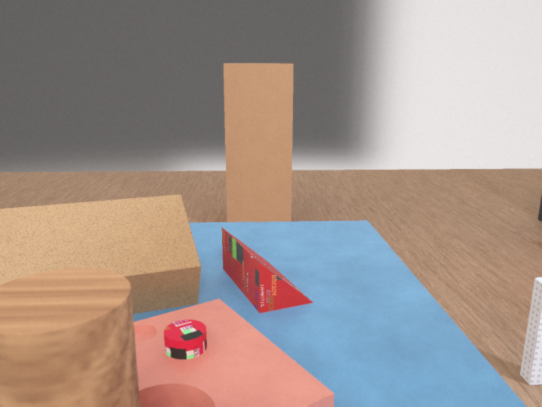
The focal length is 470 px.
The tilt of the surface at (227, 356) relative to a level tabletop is 0 deg.
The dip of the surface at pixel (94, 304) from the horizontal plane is 0 deg.
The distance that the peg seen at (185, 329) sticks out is 0.5 inches.
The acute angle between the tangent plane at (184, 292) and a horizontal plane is 64 deg.
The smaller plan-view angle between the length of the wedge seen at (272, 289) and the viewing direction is 23 deg.
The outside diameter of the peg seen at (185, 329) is 1.0 inches.
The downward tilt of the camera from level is 15 deg.
